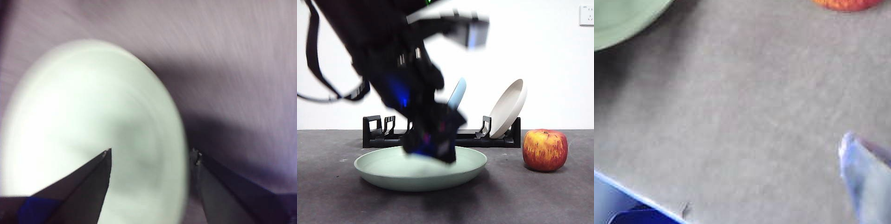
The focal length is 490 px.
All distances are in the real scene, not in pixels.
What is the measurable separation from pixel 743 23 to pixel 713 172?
0.108 meters

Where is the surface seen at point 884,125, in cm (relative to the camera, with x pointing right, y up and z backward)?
(8.5, -0.7, -31.3)

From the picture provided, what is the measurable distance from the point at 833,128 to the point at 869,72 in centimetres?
4.3

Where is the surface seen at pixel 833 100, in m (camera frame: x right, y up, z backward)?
(0.057, 0.008, -0.324)

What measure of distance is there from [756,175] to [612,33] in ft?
0.518

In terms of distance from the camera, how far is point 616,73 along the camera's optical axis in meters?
0.372

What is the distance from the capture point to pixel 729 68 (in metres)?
0.348

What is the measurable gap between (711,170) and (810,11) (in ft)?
0.419

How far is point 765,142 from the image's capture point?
33.0cm

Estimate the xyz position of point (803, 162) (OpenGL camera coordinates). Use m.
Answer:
(0.038, -0.031, -0.321)

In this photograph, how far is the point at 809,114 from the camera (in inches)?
12.83

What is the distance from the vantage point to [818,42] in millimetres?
335

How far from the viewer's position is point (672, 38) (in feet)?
1.200

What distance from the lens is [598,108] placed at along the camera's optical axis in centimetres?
37.0

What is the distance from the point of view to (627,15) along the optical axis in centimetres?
38.1

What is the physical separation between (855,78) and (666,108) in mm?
132

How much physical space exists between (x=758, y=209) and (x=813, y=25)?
0.416 feet

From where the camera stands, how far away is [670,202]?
1.106ft
